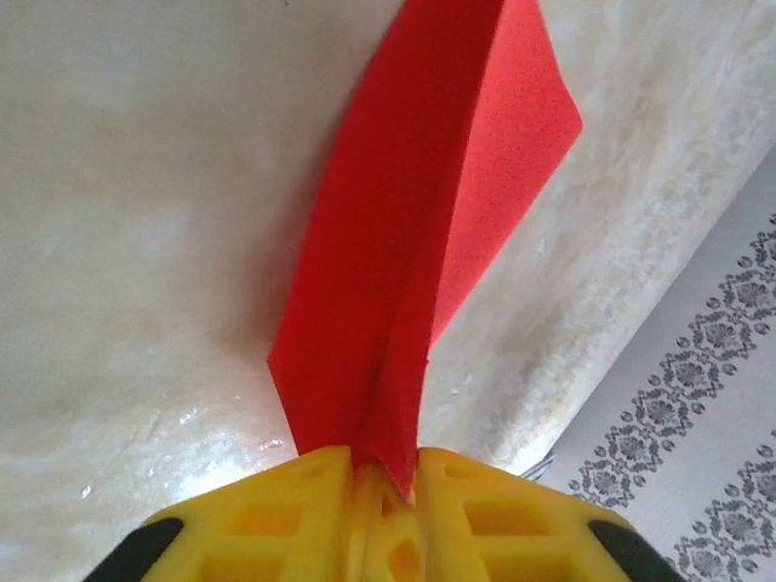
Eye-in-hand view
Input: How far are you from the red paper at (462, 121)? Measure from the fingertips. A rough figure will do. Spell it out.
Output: Seven centimetres
